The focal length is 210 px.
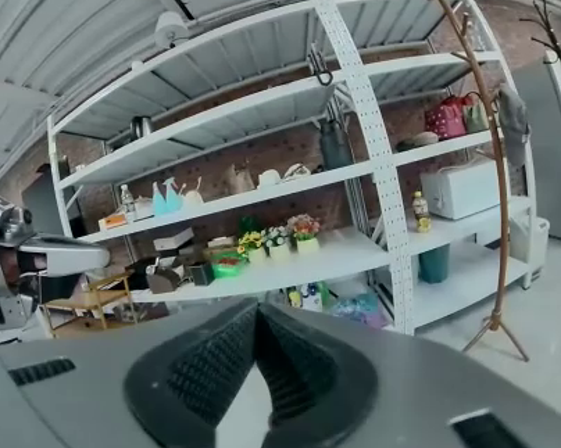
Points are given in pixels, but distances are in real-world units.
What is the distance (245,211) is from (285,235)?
1.700 ft

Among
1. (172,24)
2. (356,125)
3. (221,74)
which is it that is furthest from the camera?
(356,125)

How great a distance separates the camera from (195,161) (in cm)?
153.6

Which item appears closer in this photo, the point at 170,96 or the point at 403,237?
the point at 403,237

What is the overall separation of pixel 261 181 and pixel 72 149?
2338mm

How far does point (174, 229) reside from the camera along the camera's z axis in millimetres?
1685

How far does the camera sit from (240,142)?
1.449 meters

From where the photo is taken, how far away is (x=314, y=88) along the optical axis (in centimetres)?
78.8

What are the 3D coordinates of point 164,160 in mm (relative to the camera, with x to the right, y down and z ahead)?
(-851, -460, 1360)

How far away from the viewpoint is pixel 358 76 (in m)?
0.766

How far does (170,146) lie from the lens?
107.8 cm

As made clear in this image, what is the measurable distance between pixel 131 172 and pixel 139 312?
3.528 ft

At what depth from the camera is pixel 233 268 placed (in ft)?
3.664

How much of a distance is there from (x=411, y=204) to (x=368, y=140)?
94.8 centimetres

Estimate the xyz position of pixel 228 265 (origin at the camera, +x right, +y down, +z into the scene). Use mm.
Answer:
(-287, 235, 1142)

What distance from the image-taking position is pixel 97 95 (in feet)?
2.768

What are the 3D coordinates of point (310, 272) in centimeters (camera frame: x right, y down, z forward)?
(14.0, 22.8, 97.8)

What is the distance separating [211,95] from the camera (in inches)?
53.47

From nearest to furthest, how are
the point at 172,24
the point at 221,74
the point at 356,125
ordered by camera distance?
the point at 172,24 < the point at 221,74 < the point at 356,125

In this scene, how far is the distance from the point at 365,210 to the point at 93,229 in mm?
2618

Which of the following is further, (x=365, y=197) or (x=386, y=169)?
(x=365, y=197)

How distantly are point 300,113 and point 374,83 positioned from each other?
1.509ft

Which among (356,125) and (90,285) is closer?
(90,285)
